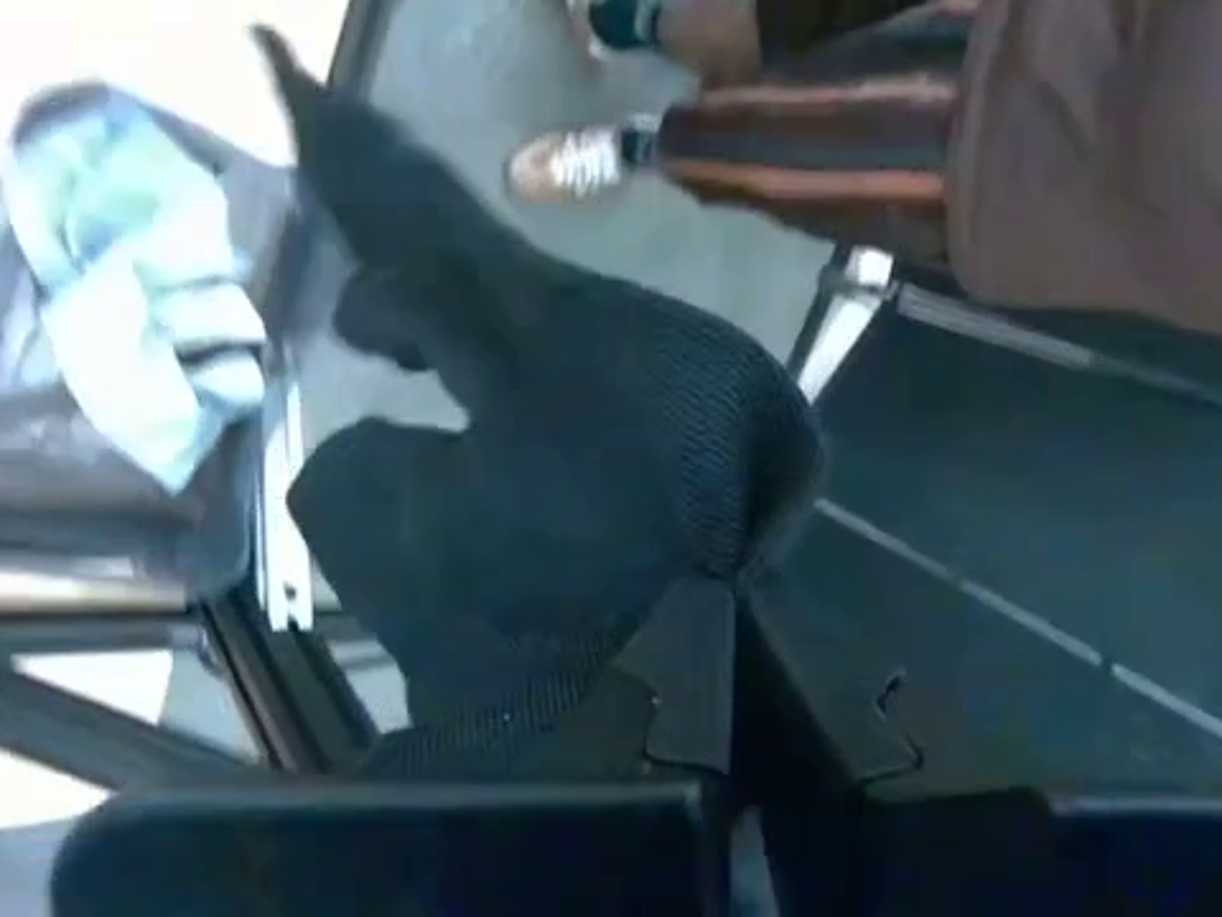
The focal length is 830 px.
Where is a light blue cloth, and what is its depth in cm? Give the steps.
Position in the image: (118, 205)
Edges: (79, 116), (206, 455)
Span in pixels = √((206 - 79)² + (455 - 116)²) = 362 px
Actual span ≈ 15.7 cm
Distance from the camera = focal length · actual span / span in pixels = 830 · 15.7 / 362 = 36.0 cm
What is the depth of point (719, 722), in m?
0.066
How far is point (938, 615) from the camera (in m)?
1.809
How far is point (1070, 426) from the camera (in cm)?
174.5
